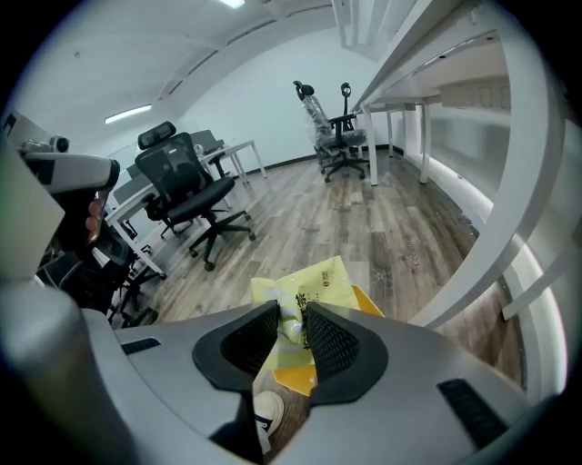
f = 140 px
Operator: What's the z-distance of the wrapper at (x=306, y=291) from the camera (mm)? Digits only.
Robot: 116
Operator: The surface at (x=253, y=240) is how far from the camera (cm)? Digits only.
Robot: 103.6
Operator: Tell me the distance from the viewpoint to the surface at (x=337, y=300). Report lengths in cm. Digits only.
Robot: 11.5
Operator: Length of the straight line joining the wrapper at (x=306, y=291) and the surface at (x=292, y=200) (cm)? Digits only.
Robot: 131.8
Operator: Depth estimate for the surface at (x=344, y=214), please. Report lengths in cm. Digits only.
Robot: 93.0
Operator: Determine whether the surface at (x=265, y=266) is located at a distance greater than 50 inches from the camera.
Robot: no
